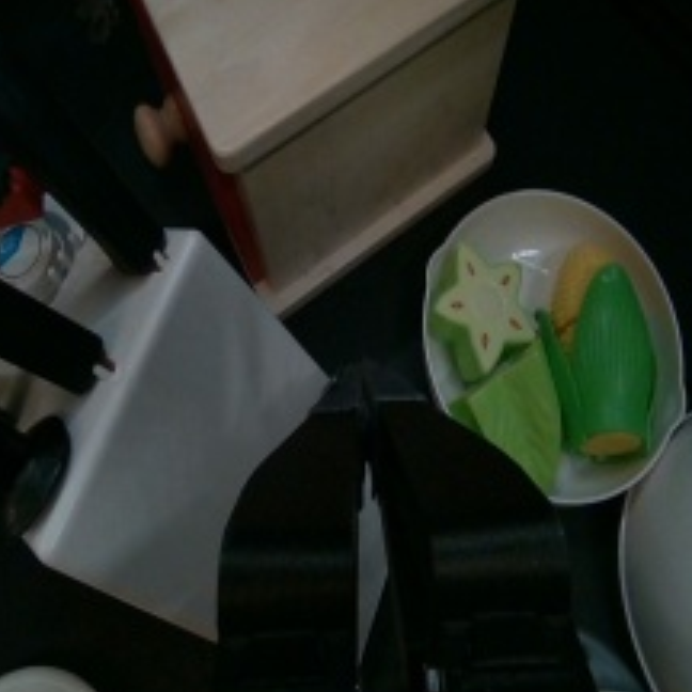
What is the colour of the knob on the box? The knob is a light brown wood colour.
please estimate depth for the spot at x=655, y=126
I need it in m. 0.300m
please estimate depth for the point @ x=328, y=65
I need it in m. 0.180m
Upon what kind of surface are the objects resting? A dark, nearly black surface
How far away from the viewer does the point @ x=184, y=450 sit (m)? 0.135m
Camera-to-spot at x=315, y=8 range (m)? 0.187m
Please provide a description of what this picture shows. A black gripper is positioned above a dark surface holding a pale bowl of toy produce, a wooden box with a knob, and a white block with black handles protruding from it.
